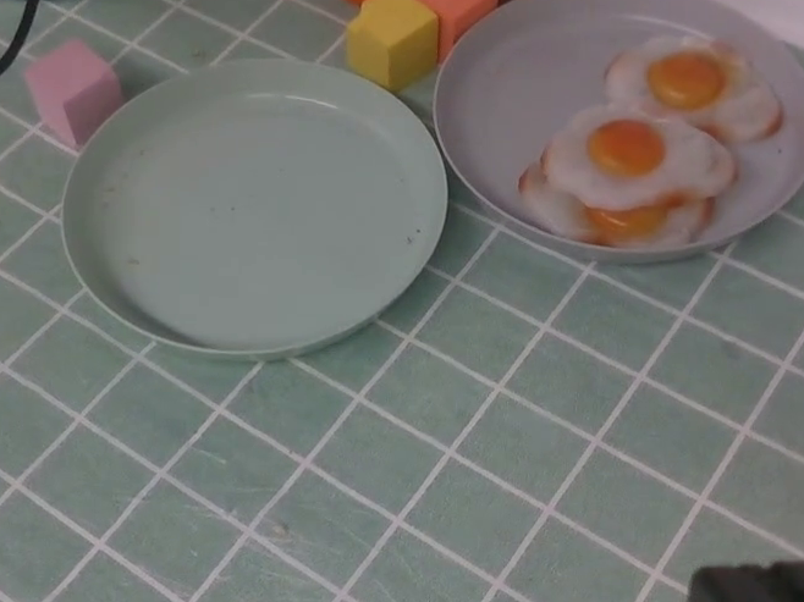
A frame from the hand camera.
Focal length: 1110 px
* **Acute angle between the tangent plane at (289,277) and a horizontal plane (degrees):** 2°
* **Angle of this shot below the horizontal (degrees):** 53°
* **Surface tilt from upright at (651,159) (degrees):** 80°
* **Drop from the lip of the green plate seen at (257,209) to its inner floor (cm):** 1.3cm
